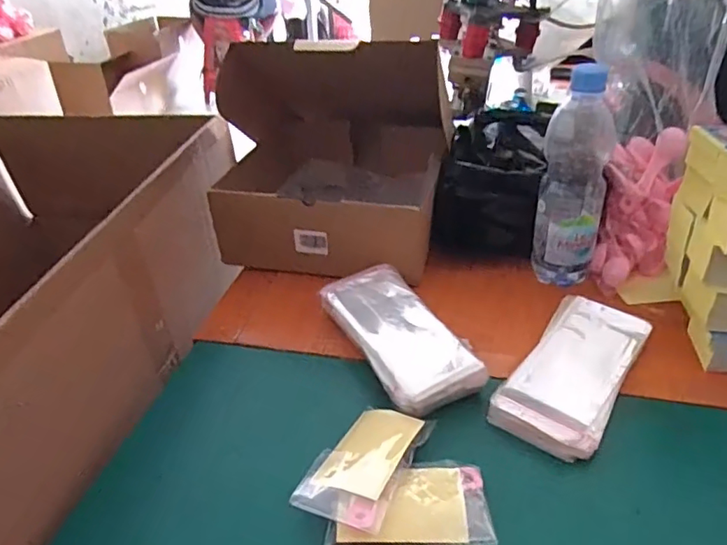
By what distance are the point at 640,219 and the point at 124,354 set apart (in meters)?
0.58

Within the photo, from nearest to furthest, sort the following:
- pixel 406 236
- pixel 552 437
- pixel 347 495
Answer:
pixel 347 495 < pixel 552 437 < pixel 406 236

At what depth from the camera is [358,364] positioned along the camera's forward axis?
1.771 ft

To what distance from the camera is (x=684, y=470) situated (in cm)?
43.6

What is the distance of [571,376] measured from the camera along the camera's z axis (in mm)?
492

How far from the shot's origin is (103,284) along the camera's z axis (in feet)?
1.57

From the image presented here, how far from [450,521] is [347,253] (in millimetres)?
326

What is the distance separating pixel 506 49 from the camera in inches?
34.38

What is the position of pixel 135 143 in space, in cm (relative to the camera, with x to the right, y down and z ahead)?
(-32.8, -18.6, 79.6)

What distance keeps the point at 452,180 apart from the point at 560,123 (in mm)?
163

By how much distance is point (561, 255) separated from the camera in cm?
60.2

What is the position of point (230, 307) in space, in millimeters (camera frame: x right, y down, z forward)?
(-154, 40, 637)

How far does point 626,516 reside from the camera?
0.42 metres

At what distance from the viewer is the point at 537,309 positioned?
61.2cm

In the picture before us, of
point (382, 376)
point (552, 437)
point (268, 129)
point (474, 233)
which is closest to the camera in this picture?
point (552, 437)

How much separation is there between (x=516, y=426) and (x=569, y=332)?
0.13 m

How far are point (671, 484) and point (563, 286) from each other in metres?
0.25

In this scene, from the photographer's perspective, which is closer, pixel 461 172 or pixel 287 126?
pixel 461 172

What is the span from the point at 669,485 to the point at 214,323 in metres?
0.46

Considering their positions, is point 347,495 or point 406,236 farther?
point 406,236

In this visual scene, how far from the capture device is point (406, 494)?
401mm

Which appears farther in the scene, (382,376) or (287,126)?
(287,126)

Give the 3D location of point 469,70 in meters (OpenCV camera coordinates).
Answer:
(0.160, -0.305, 0.830)
